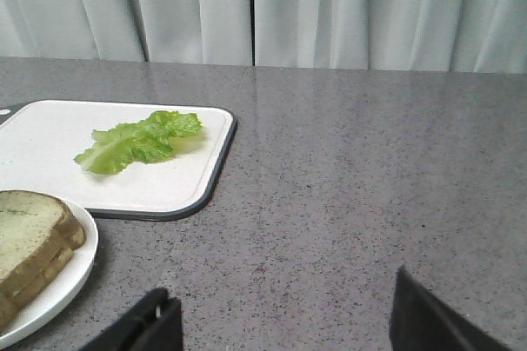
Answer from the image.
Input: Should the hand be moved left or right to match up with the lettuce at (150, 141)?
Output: Left.
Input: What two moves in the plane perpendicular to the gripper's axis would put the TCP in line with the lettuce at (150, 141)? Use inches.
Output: Left by 6.1 in, down by 1.7 in.
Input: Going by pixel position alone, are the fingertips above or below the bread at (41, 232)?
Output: Below.
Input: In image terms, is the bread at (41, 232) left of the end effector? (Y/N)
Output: Y.
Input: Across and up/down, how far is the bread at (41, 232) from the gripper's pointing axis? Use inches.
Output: Left by 7.8 in, down by 3.2 in.
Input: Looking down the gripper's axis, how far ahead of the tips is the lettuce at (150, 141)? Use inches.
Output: 15.8 in.
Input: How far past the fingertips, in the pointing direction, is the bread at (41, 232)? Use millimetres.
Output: 224 mm.
